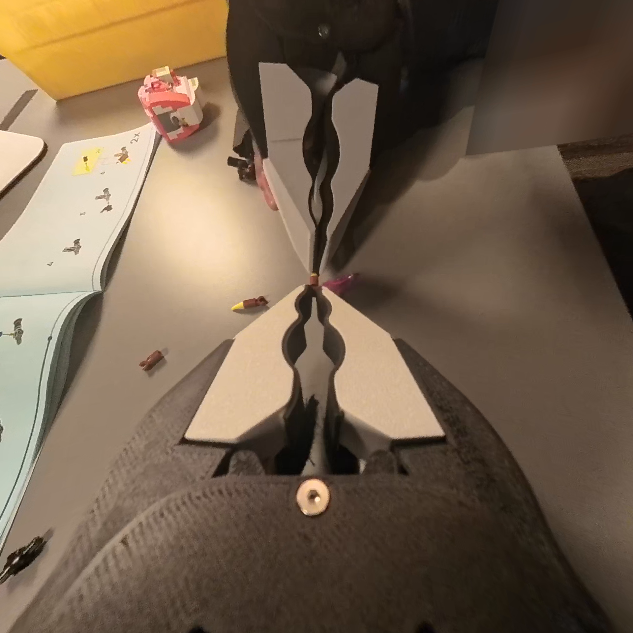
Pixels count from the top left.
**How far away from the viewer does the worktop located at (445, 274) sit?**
0.164 m

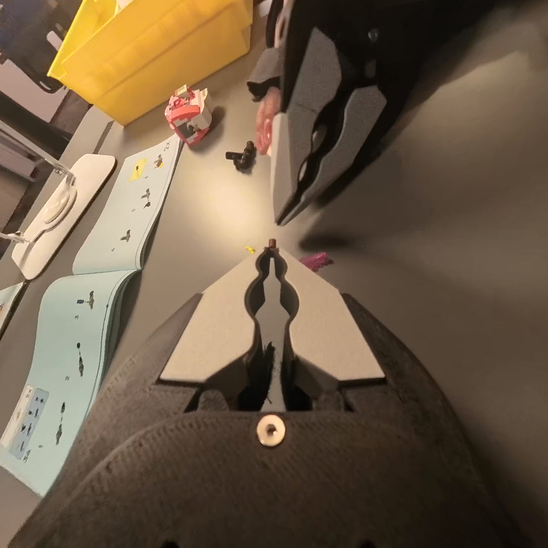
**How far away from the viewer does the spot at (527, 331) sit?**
0.102 m

